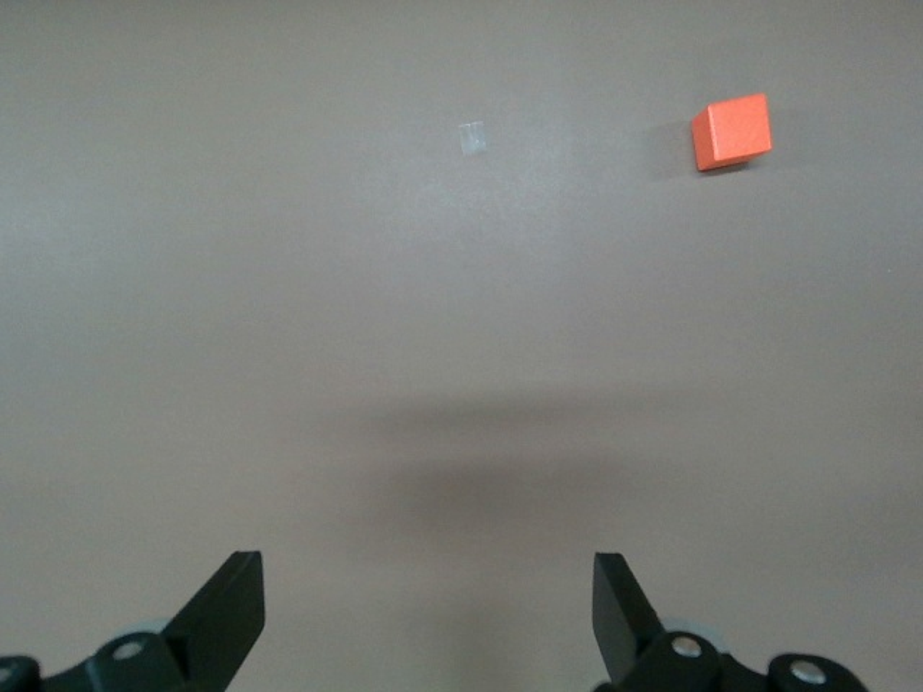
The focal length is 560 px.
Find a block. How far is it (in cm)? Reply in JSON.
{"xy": [731, 133], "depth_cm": 48.4}
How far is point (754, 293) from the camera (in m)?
0.537
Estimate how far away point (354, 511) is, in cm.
60.0
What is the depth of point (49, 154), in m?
0.577
